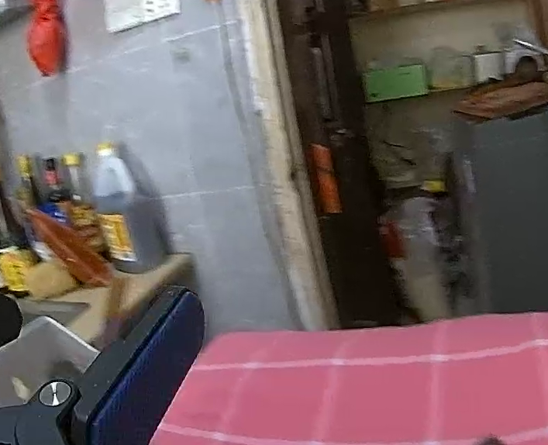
Between pixel [465, 378] and the basket at [25, 370], the more distant from the lens is pixel [465, 378].
Out of pixel [407, 302] and pixel [138, 40], closest to the camera is pixel [138, 40].
The depth of pixel [533, 105] is 101.0 cm.
The distance from the camera to pixel [167, 15] is 83.3 cm.
For pixel [144, 336] versus pixel [125, 296], the deeper object is pixel [125, 296].
